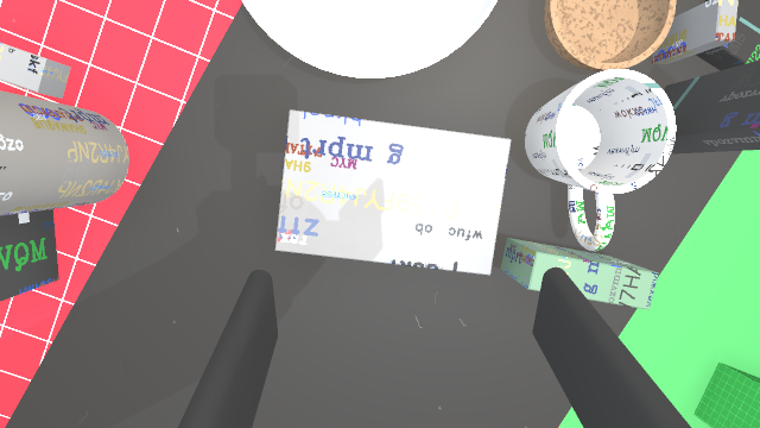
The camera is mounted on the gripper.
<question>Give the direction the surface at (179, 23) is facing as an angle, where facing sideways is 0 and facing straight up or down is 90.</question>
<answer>90°.</answer>
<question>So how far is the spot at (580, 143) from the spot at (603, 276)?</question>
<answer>10.0 cm.</answer>
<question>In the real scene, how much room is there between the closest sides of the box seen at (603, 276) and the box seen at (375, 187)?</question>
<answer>1.3 cm.</answer>
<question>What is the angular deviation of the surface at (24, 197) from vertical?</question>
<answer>0°.</answer>
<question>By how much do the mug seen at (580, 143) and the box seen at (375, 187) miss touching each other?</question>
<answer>1.4 cm.</answer>
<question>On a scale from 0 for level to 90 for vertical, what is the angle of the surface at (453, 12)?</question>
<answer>41°.</answer>
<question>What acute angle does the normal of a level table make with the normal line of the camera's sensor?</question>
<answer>6°.</answer>
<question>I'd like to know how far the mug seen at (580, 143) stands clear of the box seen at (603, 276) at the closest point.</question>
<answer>0.5 cm.</answer>
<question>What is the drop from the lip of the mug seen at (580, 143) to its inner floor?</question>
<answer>6.1 cm.</answer>
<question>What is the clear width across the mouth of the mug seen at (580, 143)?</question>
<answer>6.3 cm.</answer>
